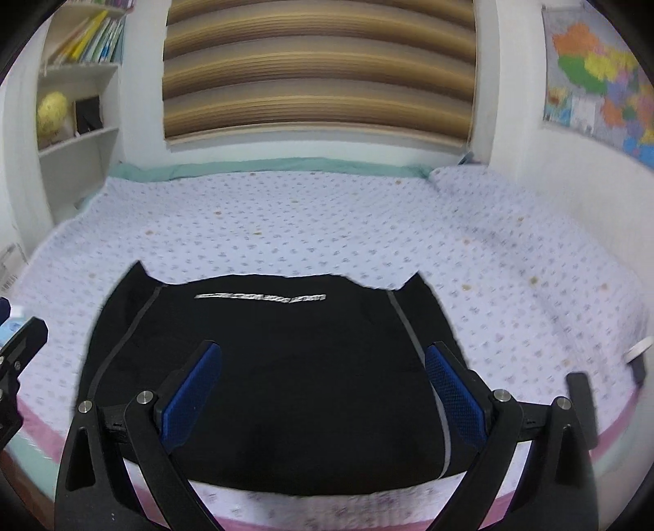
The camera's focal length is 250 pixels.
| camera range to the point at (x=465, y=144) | 95.1cm |
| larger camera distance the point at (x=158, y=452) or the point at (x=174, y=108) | The point at (x=174, y=108) |
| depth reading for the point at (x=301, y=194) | 79.4cm |
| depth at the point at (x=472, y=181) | 78.4cm |
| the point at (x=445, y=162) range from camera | 104.4cm |
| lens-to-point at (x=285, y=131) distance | 93.0cm |
